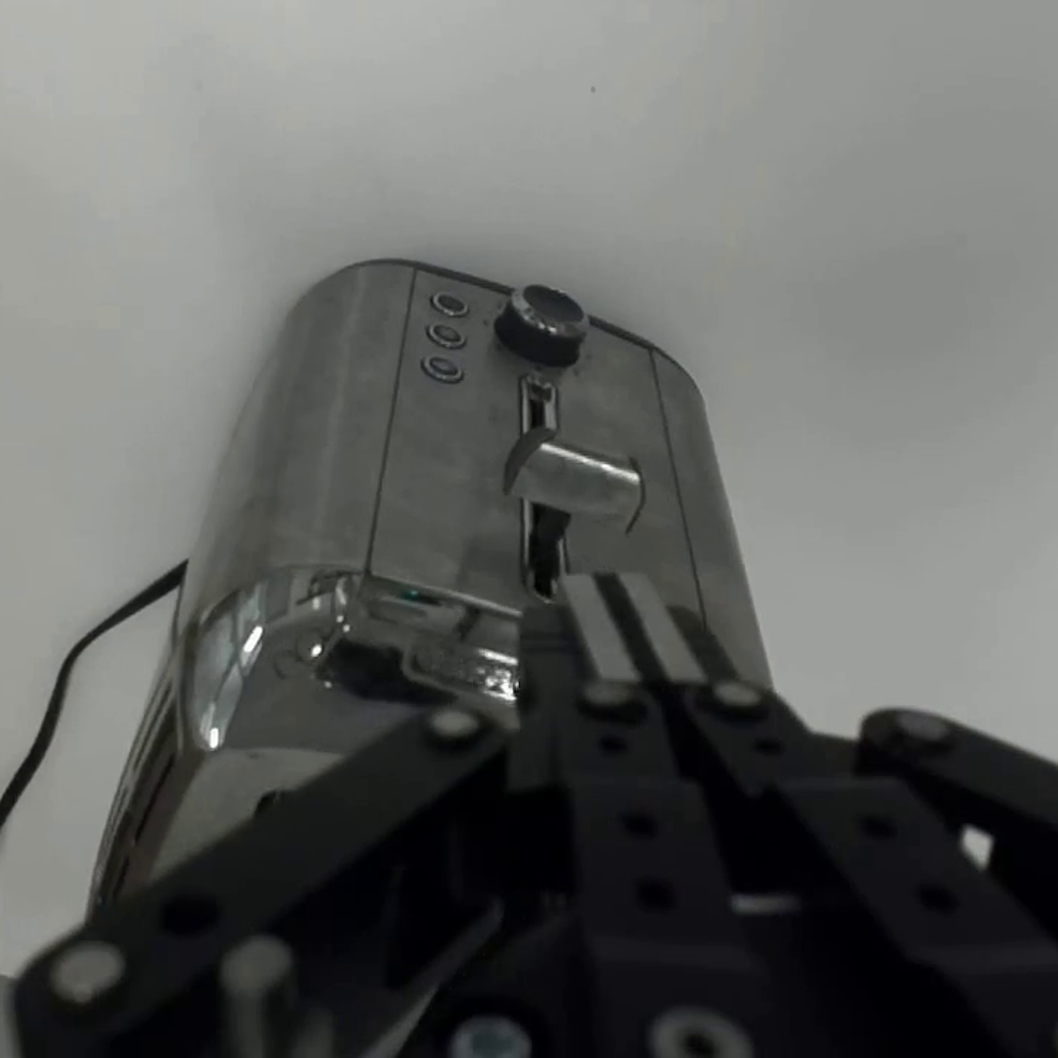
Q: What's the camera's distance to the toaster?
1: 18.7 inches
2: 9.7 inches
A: 2
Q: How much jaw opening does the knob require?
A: 1.0 inches
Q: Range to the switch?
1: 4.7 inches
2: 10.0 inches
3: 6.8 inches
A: 2
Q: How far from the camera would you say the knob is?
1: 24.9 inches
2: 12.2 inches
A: 2
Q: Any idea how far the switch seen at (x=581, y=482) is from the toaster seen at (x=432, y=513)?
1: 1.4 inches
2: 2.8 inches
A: 1
